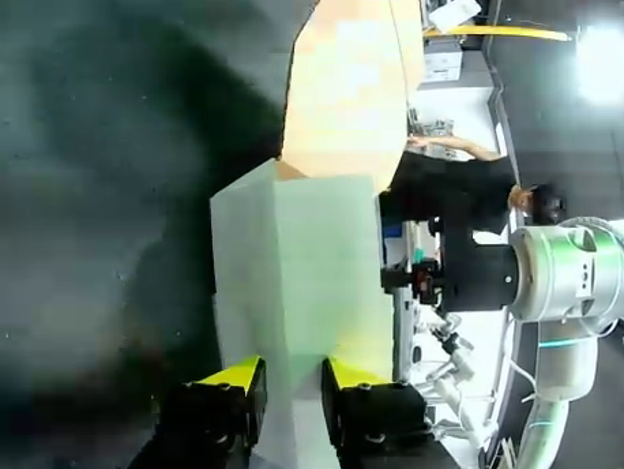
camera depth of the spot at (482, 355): 404.7 centimetres
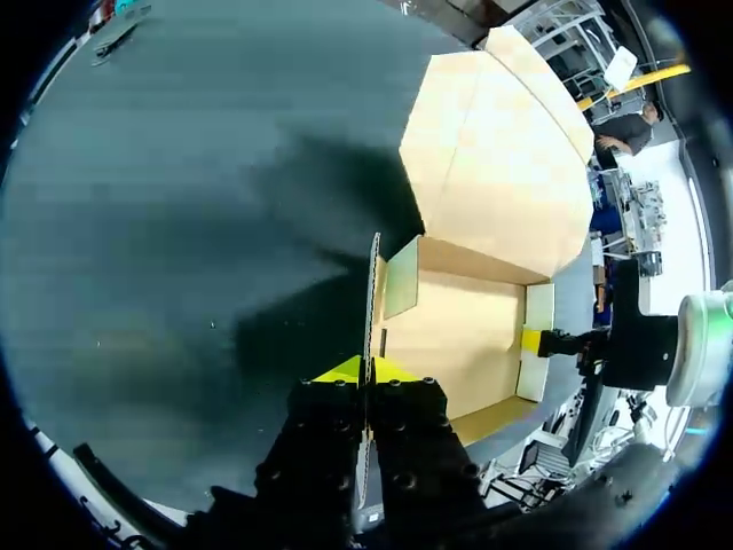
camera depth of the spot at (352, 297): 15.5 centimetres
